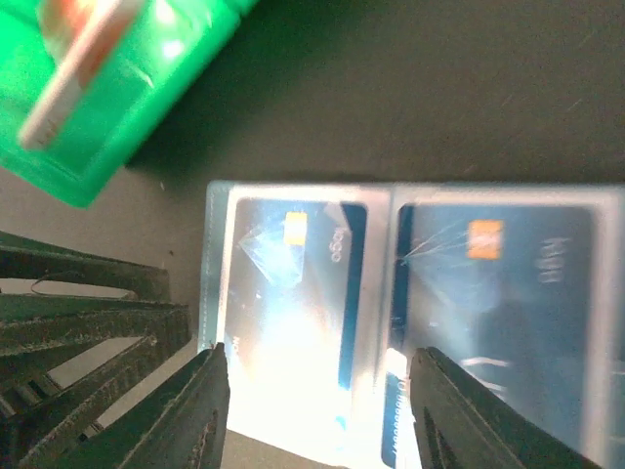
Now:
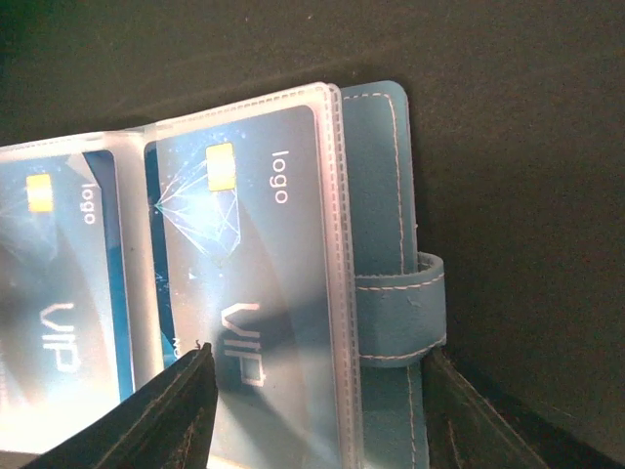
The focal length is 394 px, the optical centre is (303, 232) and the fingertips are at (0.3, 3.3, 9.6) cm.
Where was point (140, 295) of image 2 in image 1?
[372, 329]
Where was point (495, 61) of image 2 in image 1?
out of view
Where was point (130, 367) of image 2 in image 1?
[349, 385]
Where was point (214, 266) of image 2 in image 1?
[460, 320]
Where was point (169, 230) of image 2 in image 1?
[414, 281]
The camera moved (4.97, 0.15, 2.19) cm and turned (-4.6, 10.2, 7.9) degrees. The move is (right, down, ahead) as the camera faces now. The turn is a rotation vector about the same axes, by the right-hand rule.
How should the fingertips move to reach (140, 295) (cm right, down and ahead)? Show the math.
In image 1: (372, 329)
Lens distortion: small
With the camera's turn undone = (372, 329) rotated by (4.6, -10.2, -7.9) degrees = (311, 289)
Shift in x = 311 - 140 = 171 px
Pixels from centre = 311 - 303 = 8 px
Depth = (focal length * move right - pixels from centre * move ahead) / shift = (394 * 4.97 - 8 * 2.19) / 171 = (1958.18 - 17.52) / 171 = 1940.66 / 171 = 11.3 cm
Right of the camera = (x - centre x) * depth / focal length = (140 - 303) * 11.3 / 394 = -4.7 cm
Down from the camera = (y - centre y) * depth / focal length = (295 - 232) * 11.3 / 394 = 1.8 cm
From the fingertips = (right, down, depth) - fingertips = (-4.7, 1.8, 11.3) - (0.3, 3.3, 9.6) = (-5.0, -1.5, 1.7) cm
Would the fingertips close on that exact spot? no
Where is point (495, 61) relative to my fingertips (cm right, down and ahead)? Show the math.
In image 1: out of view, so can't triangulate
Depth ~ 8.9 cm
Right of the camera = (x - centre x) * depth / focal length = (495 - 303) * 8.9 / 394 = 4.3 cm
Down from the camera = (y - centre y) * depth / focal length = (61 - 232) * 8.9 / 394 = -3.9 cm
From the fingertips = (right, down, depth) - fingertips = (4.3, -3.9, 8.9) - (0.3, 3.3, 9.6) = (4.0, -7.2, -0.7) cm
Would the fingertips close on that exact spot? no
